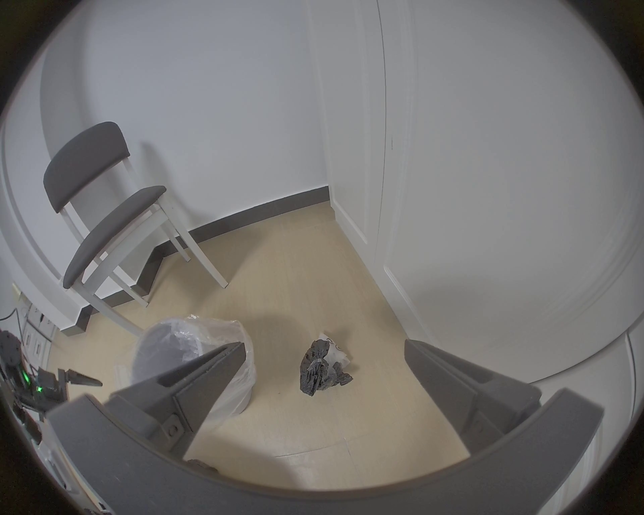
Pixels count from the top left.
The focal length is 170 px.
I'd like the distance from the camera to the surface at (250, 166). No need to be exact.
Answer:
0.73 m
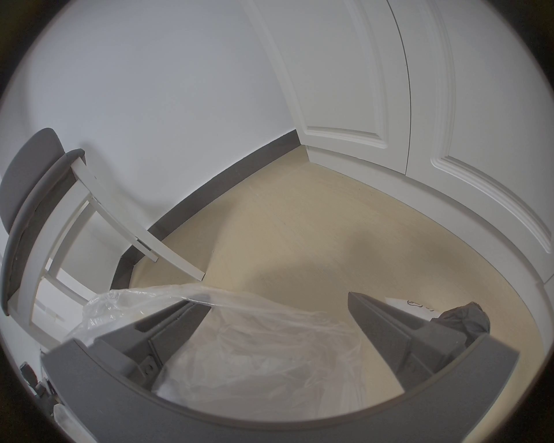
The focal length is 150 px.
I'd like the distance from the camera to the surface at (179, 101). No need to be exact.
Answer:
0.41 m
